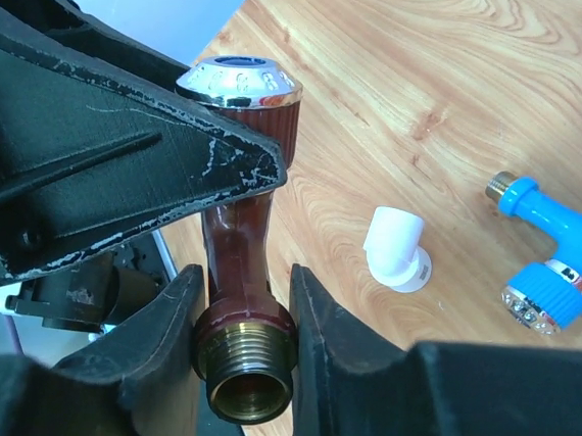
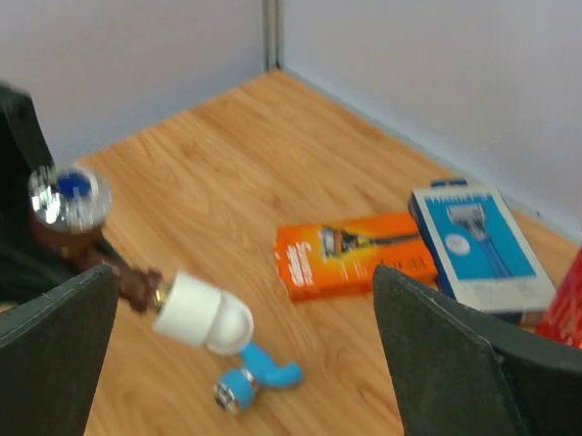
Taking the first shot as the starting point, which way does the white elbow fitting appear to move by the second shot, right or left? left
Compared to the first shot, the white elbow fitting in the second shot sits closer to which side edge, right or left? left
